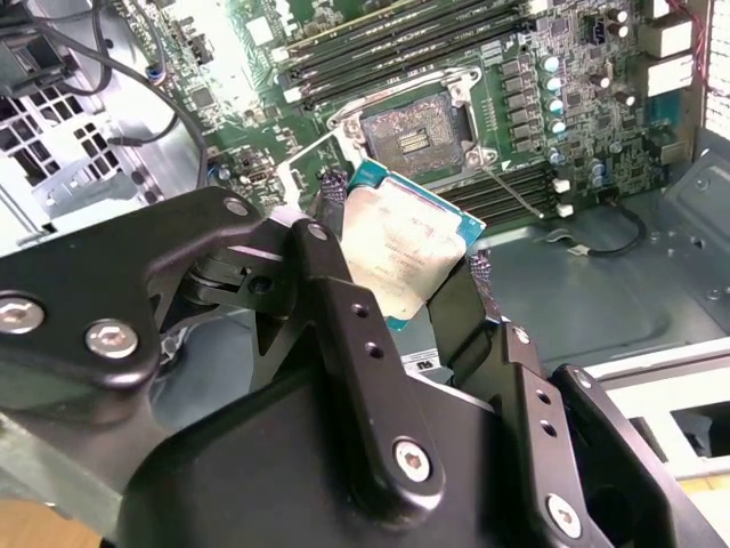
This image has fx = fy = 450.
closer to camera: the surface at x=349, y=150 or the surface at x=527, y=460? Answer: The surface at x=527, y=460.
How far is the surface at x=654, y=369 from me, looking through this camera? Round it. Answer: 8 in.
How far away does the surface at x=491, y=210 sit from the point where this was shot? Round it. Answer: 13 in.
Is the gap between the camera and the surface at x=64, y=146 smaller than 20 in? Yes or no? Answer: Yes.
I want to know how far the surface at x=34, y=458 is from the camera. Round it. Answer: 2 in.
